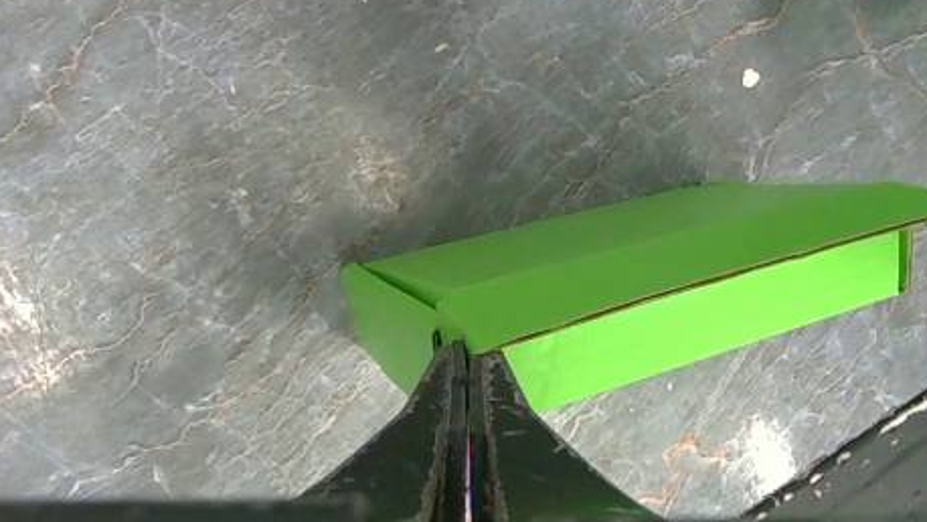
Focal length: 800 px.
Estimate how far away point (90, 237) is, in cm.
20.3
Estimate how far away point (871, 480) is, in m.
0.317
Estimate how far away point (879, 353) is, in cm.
31.2
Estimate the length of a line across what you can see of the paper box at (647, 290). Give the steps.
Real size ≈ 13.7 cm
Opposite edges: (373, 354), (907, 231)
Size in the image = √((907 - 373)² + (354 - 231)²) = 548 px
